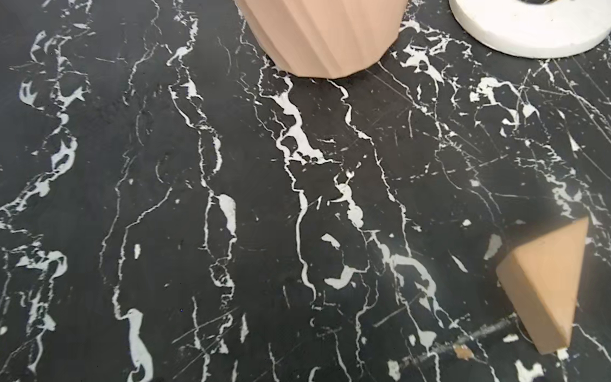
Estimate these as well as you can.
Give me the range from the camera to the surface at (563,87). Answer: 21.6 centimetres
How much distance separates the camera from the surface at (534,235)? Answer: 17.9 centimetres
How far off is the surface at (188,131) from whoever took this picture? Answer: 25.5 centimetres
